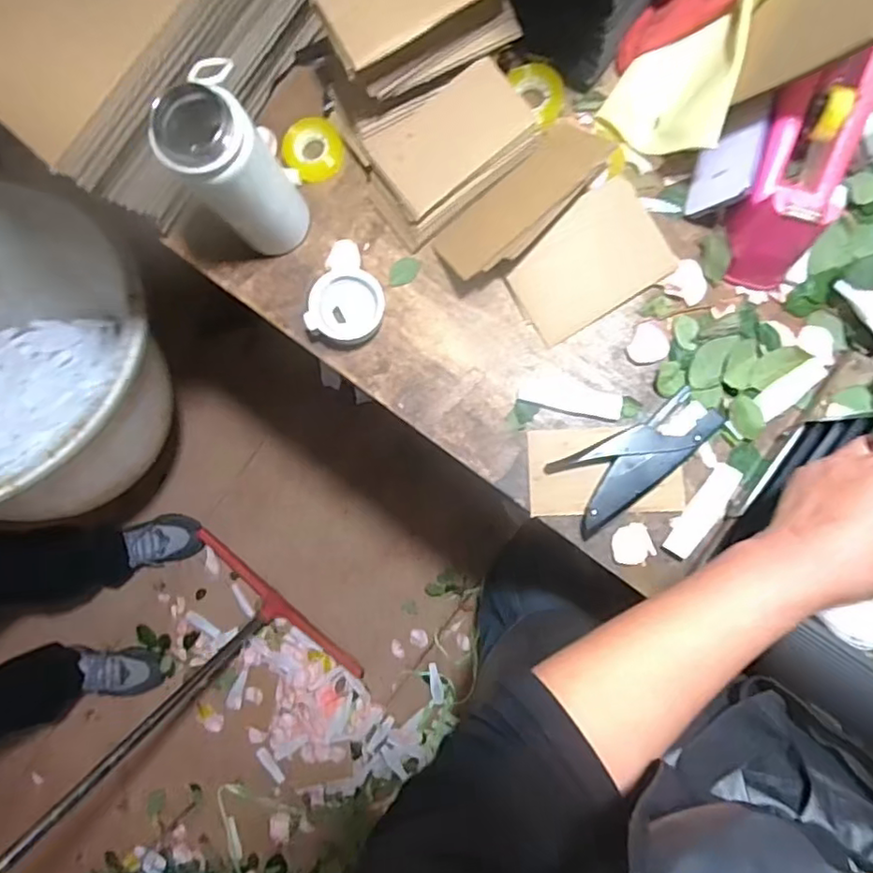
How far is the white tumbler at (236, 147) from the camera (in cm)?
51.7
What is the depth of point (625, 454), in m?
0.529
